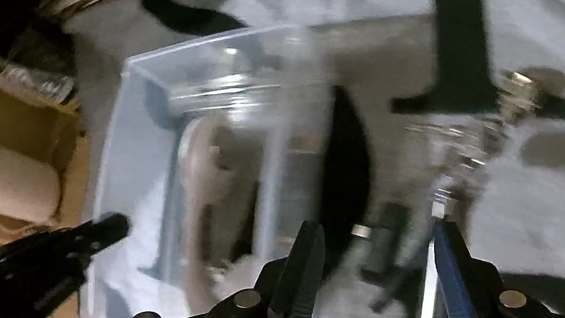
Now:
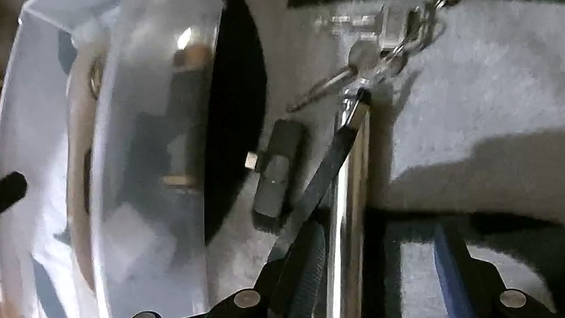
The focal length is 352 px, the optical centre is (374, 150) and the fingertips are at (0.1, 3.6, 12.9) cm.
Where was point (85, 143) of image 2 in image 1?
[201, 199]
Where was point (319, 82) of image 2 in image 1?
[416, 176]
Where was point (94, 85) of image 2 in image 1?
[213, 151]
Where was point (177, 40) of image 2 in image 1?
[294, 125]
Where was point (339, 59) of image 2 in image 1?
[432, 160]
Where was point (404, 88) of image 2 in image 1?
[480, 186]
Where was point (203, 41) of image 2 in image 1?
[318, 130]
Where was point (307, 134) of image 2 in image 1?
[406, 214]
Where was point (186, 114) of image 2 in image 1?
[303, 189]
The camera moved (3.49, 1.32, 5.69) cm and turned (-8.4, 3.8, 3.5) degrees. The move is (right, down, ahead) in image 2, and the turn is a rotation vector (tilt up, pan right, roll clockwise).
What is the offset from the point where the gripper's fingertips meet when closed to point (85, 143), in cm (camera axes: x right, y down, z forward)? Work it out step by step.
In image 1: (201, 199)
Lens distortion: too large to triangulate
Depth by eye ≈ 14.6 cm
Right of the camera ≈ -16.0 cm
Down from the camera ≈ -0.3 cm
From the fingertips = (right, down, depth) − fingertips = (-16.0, -0.3, 14.6) − (0.1, 3.6, 12.9) = (-16.1, -3.9, 1.7) cm
Between the fingers? no
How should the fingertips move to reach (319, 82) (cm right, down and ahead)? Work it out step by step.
In image 1: (416, 176)
Lens distortion: small
With the camera's turn undone = (416, 176) rotated by (8.4, -3.8, -3.5) degrees = (392, 122)
Disparity in x = 392 − 319 = 73 px
Pixels from centre = 392 − 374 = 18 px
Depth = (focal length × move right − pixels from centre × move ahead) ÷ disparity = (352 × 3.49 − 18 × 5.69) ÷ 73 = (1228.48 − 102.42) ÷ 73 = 1126.06 ÷ 73 = 15.4 cm
Right of the camera = (x − centre x) × depth ÷ focal length = (319 − 374) × 15.4 ÷ 352 = -2.4 cm
Down from the camera = (y − centre y) × depth ÷ focal length = (82 − 150) × 15.4 ÷ 352 = -3.0 cm
From the fingertips = (right, down, depth) − fingertips = (-2.4, -3.0, 15.4) − (0.1, 3.6, 12.9) = (-2.5, -6.6, 2.5) cm
Between the fingers? no
